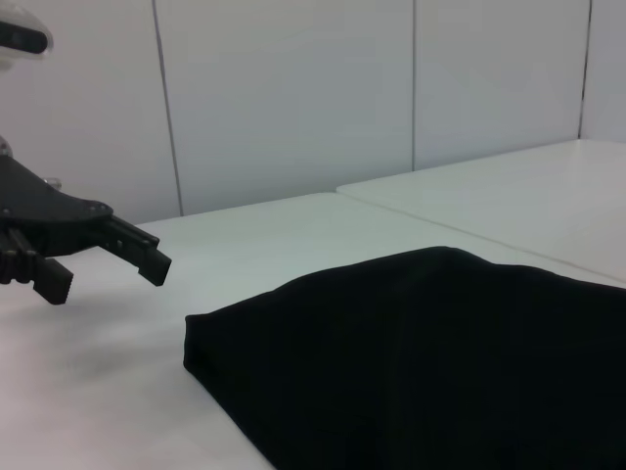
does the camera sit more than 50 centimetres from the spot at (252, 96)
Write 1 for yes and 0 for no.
1
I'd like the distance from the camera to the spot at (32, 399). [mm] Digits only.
371
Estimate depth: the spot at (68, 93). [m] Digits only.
0.733
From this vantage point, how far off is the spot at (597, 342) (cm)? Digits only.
39.6
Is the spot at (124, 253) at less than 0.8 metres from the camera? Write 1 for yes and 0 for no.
1
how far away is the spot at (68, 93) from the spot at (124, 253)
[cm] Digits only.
38.1
